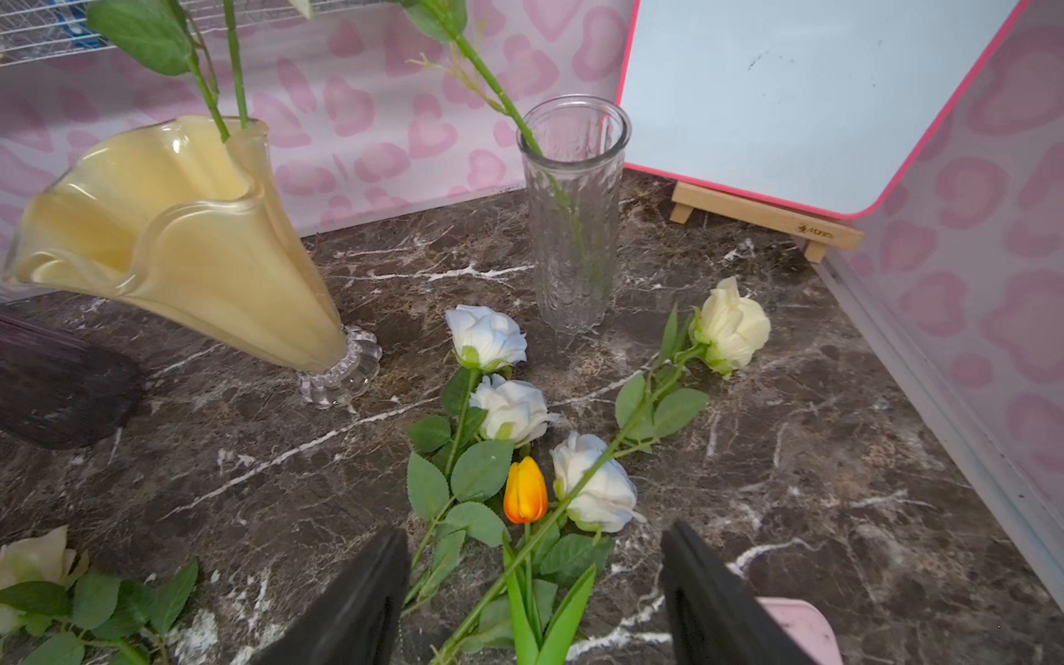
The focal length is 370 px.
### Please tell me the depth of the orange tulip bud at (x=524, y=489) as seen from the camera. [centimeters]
Looks like 28.9 centimeters.

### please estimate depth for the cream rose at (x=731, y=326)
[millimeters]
326 millimeters or so.

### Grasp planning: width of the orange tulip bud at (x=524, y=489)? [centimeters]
Roughly 3.2 centimeters.

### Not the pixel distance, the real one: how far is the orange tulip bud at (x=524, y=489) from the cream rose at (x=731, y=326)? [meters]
They're about 0.219 meters apart.

